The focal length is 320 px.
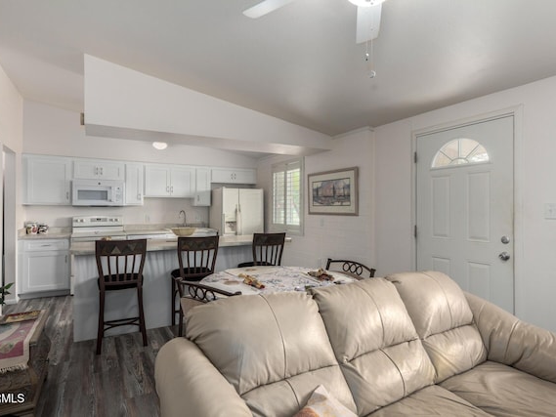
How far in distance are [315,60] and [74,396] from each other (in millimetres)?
3008

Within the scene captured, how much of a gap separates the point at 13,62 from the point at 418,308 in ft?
14.4

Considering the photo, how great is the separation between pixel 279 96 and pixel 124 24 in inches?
59.6

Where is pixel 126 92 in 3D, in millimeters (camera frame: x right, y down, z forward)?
(-1440, -1104, 3035)

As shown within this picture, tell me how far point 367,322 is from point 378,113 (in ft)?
8.45

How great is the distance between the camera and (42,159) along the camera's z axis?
4701 millimetres

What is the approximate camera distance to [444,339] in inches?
72.3

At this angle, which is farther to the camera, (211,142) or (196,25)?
(211,142)

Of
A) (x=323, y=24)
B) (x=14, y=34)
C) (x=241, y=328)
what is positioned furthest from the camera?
(x=14, y=34)

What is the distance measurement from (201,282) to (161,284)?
3.89 feet

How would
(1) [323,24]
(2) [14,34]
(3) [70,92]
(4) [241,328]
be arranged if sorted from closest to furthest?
1. (4) [241,328]
2. (1) [323,24]
3. (2) [14,34]
4. (3) [70,92]

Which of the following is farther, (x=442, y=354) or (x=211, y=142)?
(x=211, y=142)

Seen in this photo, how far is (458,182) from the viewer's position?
3.11 metres

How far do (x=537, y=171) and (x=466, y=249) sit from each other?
34.0 inches

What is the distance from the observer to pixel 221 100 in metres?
3.55

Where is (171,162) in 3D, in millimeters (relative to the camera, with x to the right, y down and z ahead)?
(-1919, -826, 5773)

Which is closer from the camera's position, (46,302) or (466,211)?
(466,211)

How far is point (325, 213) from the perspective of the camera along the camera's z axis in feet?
15.2

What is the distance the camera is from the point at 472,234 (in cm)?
302

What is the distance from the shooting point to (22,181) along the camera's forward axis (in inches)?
179

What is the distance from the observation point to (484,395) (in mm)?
1555

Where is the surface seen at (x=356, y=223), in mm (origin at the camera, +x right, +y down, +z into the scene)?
(981, 184, 4124)

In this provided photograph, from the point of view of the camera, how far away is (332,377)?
140 cm
